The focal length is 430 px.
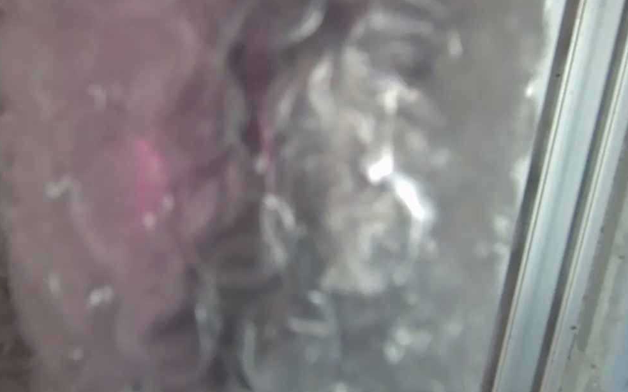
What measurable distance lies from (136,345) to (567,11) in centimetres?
14.9

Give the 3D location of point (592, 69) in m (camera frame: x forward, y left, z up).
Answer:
(0.153, -0.090, 0.041)

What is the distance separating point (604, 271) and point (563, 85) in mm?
79

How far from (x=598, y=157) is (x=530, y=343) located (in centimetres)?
6.8

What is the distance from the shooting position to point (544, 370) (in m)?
0.192

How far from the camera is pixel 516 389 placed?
0.613ft

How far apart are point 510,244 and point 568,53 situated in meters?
0.060

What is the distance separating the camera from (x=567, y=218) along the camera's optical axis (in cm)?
17.1

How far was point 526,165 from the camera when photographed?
150 millimetres

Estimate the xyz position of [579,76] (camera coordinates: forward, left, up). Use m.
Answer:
(0.151, -0.084, 0.038)

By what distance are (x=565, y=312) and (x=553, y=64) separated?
0.092m

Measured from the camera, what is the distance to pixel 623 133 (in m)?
0.172

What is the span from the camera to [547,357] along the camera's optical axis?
0.627ft

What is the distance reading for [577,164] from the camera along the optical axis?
0.540 ft

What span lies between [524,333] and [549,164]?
0.060m

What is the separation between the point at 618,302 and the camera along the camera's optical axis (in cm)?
20.3

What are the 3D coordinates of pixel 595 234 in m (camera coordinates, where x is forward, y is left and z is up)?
(0.182, -0.101, -0.011)

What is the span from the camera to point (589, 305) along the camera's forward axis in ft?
0.637
